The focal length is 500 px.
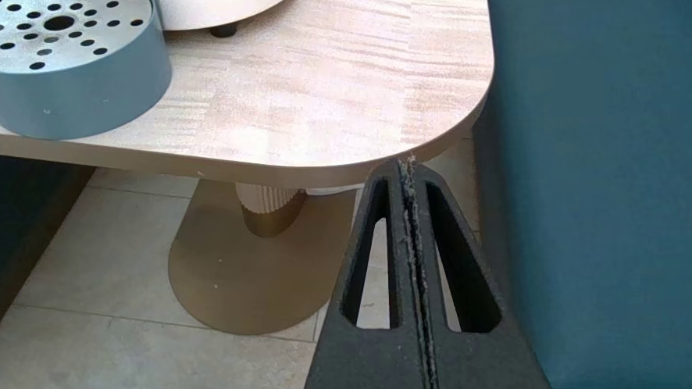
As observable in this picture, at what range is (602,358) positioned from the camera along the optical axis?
0.565 m

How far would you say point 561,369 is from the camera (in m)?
0.566

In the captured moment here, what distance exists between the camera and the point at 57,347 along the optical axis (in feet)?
3.210

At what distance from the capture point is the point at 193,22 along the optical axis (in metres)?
0.378

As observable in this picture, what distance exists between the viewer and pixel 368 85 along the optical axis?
1.213ft

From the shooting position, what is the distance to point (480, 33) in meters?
0.429

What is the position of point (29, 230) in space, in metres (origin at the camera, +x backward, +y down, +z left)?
(-1.034, 0.075, 0.651)

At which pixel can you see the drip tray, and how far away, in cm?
(58, 49), 29.8 cm

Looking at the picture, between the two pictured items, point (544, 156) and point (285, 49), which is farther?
point (544, 156)

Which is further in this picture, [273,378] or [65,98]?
[273,378]

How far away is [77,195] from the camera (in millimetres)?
1198

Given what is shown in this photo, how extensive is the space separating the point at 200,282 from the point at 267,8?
763mm

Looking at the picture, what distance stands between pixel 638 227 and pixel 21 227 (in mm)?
1109

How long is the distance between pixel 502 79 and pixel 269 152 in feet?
2.404

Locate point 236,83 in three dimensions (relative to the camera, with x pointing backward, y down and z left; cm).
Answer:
(-37.0, -8.1, 8.1)

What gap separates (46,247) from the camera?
111.5 centimetres

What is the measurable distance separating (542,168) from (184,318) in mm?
739

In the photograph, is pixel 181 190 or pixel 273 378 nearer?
pixel 273 378
